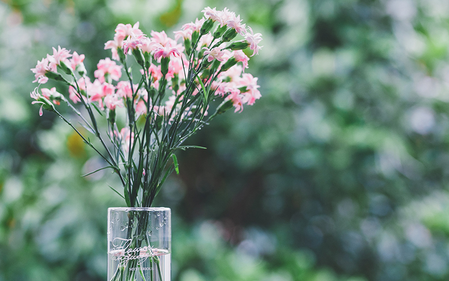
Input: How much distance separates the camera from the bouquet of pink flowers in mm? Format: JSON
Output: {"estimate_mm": 601}
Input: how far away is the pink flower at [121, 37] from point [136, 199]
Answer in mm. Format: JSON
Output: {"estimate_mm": 202}
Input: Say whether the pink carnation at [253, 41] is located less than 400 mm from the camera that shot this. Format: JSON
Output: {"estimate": false}
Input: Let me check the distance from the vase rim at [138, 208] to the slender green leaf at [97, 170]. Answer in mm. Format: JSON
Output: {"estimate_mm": 65}
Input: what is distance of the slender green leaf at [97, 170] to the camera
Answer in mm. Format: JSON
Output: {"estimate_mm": 544}
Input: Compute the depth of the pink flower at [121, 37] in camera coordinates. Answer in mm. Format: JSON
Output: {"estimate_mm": 594}
